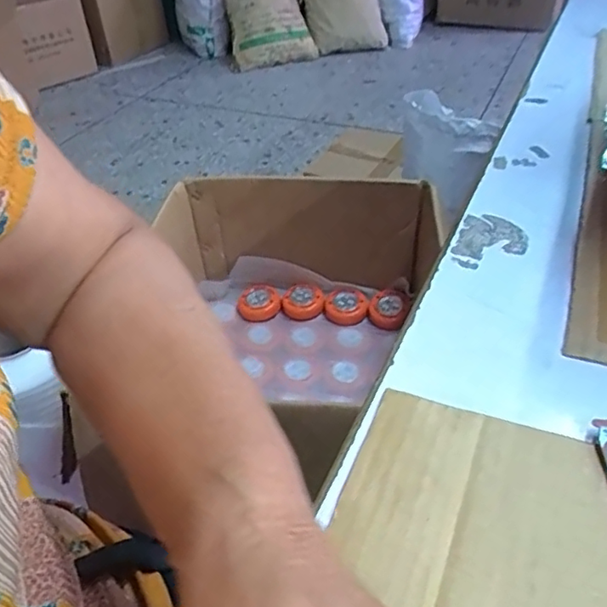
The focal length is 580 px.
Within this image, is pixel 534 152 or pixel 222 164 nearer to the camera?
pixel 534 152

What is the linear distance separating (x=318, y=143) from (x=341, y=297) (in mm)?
1502

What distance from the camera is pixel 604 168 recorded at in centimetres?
39.1

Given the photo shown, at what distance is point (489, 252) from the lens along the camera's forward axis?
0.337 m

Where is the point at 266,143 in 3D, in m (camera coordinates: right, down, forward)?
(-0.145, -0.628, 2.254)

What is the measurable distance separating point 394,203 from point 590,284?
537 mm

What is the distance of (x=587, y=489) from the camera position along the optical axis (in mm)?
218

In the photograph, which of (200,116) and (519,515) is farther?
(200,116)

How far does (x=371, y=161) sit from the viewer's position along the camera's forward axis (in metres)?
1.453

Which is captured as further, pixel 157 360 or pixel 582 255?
pixel 582 255

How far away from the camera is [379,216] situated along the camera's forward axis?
853 millimetres

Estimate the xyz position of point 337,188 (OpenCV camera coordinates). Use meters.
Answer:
(0.050, -0.168, 0.837)

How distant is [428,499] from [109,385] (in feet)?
0.432

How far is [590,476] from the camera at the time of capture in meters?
0.222

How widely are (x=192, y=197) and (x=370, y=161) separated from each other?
0.738m

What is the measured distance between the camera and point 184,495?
159 millimetres

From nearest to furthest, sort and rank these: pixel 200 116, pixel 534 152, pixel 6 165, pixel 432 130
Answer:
1. pixel 6 165
2. pixel 534 152
3. pixel 432 130
4. pixel 200 116

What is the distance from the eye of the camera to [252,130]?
2.332 meters

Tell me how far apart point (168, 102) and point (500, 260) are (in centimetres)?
270.3

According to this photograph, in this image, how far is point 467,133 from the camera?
832 mm

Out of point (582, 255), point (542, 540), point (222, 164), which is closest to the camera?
point (542, 540)

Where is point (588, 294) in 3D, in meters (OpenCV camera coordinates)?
(0.150, -0.005, 0.303)

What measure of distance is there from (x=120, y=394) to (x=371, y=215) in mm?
684
